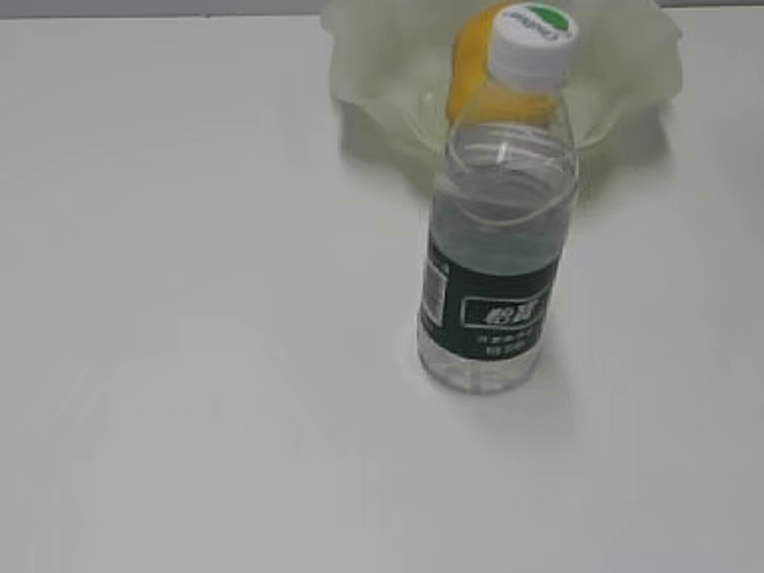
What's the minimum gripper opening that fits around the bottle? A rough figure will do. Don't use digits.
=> fifty-four millimetres
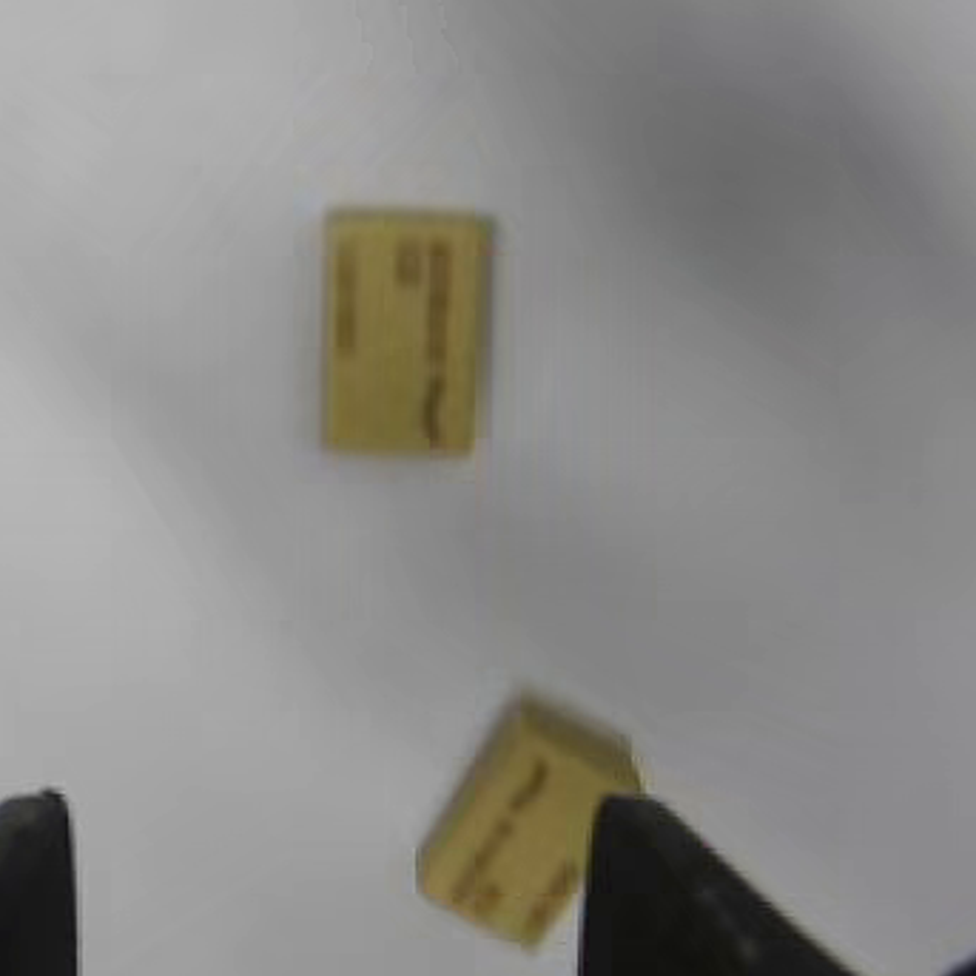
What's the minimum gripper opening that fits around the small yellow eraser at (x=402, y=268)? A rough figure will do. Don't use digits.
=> twenty-two millimetres
